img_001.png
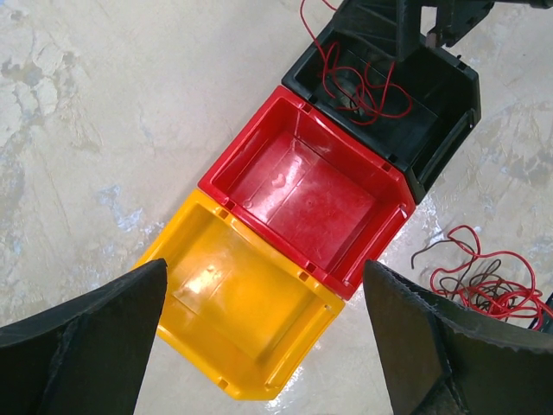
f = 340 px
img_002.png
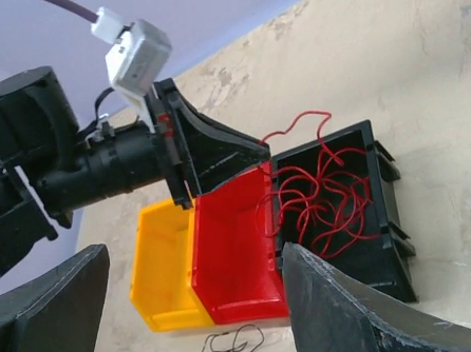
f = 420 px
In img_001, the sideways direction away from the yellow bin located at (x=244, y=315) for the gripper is right.
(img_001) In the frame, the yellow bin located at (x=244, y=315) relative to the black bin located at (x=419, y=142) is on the left.
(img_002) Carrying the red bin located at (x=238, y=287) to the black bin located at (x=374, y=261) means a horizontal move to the right in the frame.
